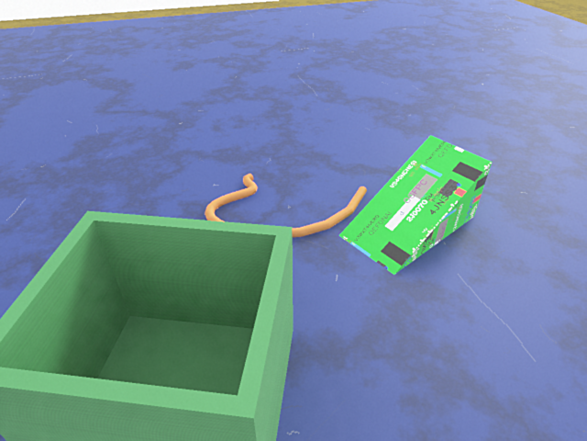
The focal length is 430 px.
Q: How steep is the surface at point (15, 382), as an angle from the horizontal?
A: 0 degrees
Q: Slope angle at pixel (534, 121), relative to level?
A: 0 degrees
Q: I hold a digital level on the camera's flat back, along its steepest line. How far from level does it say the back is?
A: 51 degrees
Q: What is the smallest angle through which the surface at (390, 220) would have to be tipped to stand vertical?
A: 63 degrees
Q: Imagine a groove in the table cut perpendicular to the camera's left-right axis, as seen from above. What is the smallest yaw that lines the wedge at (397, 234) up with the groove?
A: 50 degrees
